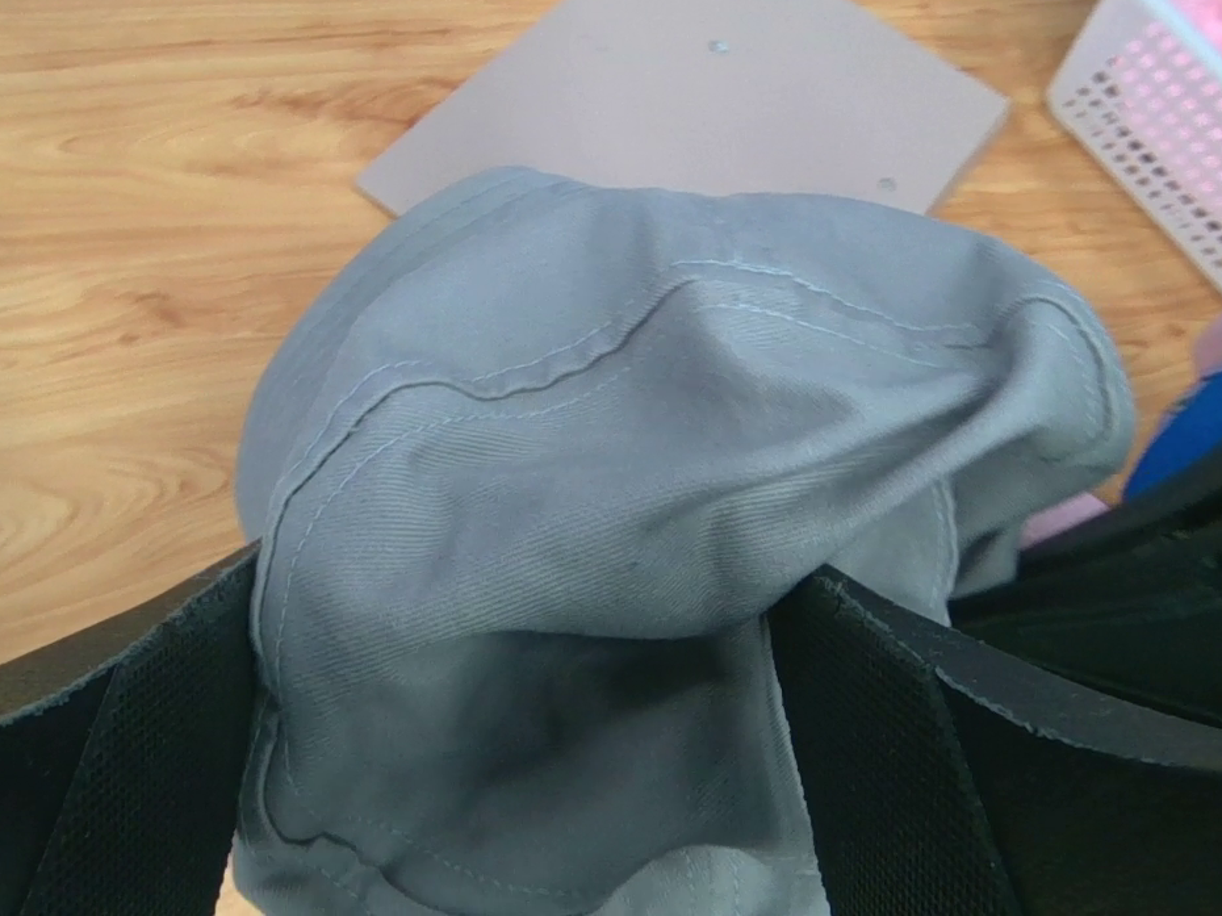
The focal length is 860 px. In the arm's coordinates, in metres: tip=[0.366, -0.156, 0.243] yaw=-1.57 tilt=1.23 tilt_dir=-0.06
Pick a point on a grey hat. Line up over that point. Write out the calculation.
Grey hat: at (627, 401)
Spot straight below the gripper: (526, 559)
Gap right in the picture ≈ 0.011 m
Gap up in the picture ≈ 0.018 m
Picture right, in the arm's axes = (cos(yaw), sin(yaw)) = (cos(-1.57), sin(-1.57)) = (0.001, -1.000)
Picture up, in the arm's axes = (-sin(yaw), cos(yaw)) = (1.000, 0.001)
Move = gap right * picture right + gap up * picture up = 0.011 * (0.001, -1.000) + 0.018 * (1.000, 0.001) = (0.018, -0.011) m
Target = tip + move = (0.366, -0.156) + (0.018, -0.011) = (0.384, -0.167) m
Distance to move = sqrt(0.018^2 + (-0.011)^2) = 0.021 m
Already lined up (within 0.02 m)? 0.021 >= 0.02, so no
